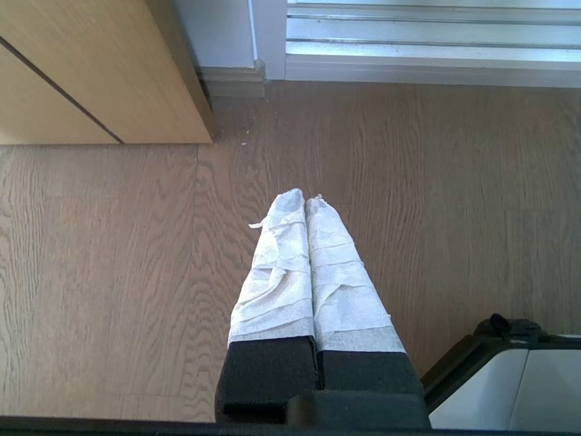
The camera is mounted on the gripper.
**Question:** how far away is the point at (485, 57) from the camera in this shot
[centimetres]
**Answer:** 65.9 centimetres

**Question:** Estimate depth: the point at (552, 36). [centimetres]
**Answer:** 66.9 centimetres

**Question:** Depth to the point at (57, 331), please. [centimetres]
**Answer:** 61.9 centimetres

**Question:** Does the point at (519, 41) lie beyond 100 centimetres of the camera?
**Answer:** no

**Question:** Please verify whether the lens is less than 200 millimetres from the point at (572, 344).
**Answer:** no

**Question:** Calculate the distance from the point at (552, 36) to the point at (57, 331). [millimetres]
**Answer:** 941 millimetres

